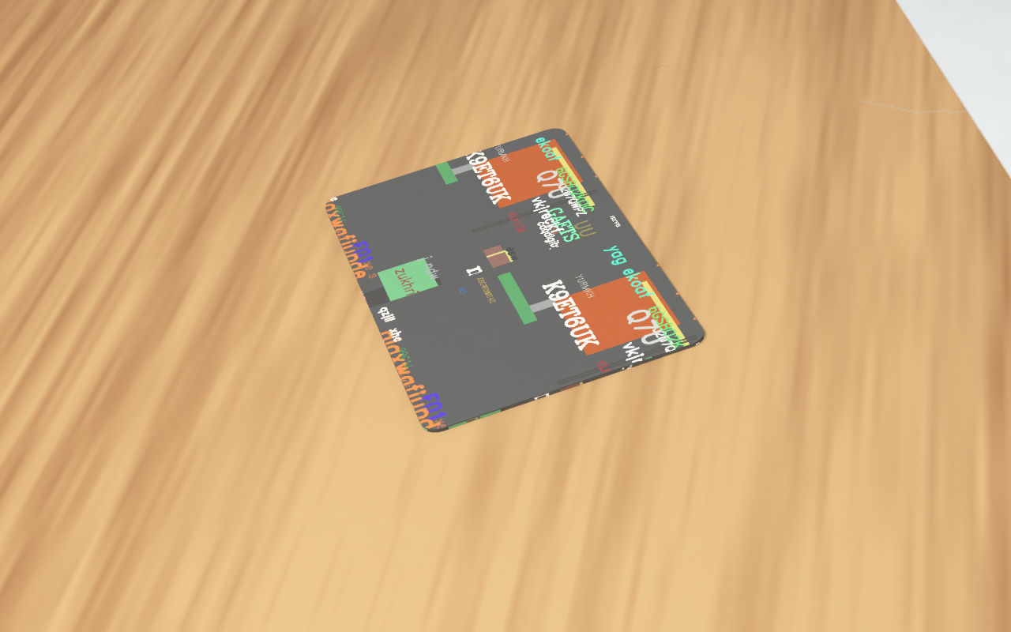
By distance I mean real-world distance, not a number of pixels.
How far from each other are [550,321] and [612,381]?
0.02 metres

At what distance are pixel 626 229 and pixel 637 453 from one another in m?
0.07

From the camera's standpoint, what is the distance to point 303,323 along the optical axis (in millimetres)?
377

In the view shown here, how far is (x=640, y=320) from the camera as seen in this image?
1.171ft

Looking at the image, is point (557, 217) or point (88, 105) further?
point (88, 105)

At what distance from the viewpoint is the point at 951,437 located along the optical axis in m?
0.32

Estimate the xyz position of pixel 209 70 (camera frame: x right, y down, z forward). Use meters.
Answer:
(-0.072, -0.059, 0.470)

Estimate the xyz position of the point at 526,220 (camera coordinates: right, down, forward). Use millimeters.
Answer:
(4, -19, 391)

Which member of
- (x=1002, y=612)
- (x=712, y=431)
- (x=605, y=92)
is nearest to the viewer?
(x=1002, y=612)

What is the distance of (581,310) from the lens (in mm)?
363

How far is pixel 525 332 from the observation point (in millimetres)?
361

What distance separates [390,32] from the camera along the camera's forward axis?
0.47 meters

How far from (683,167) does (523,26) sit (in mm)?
79

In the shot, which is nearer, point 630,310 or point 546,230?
point 630,310

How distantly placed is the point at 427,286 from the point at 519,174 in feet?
0.13

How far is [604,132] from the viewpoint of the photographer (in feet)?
1.36

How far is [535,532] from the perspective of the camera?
1.041 ft
